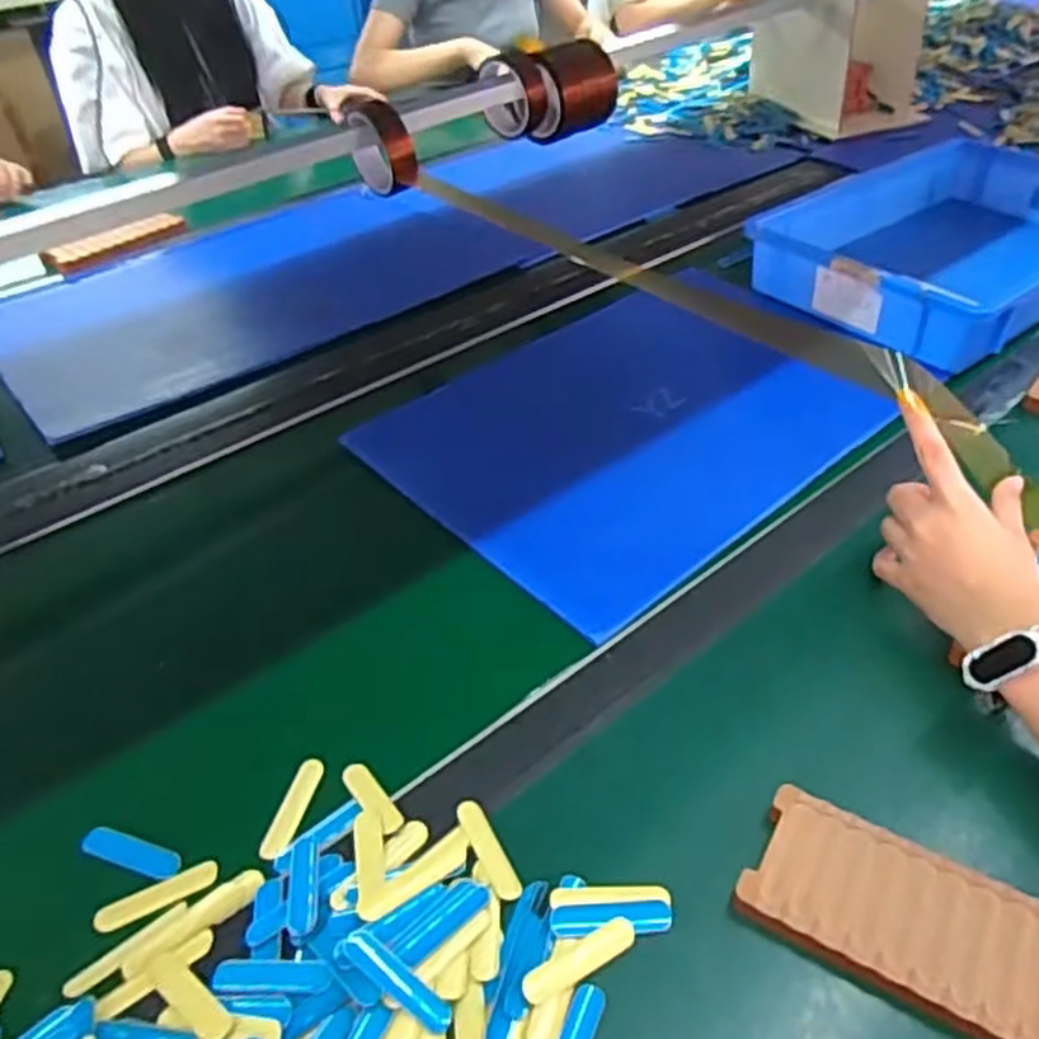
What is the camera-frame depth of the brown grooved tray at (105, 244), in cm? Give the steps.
Opposite edges: (47, 265), (185, 223)
Real size across the view ≈ 19.1 cm
Size in the image = √((185 - 47)² + (265 - 223)²) = 144 px
Focal length ≈ 840 px
Depth = focal length · real size / size in the image = 840 · 19.1 / 144 = 111.4 cm
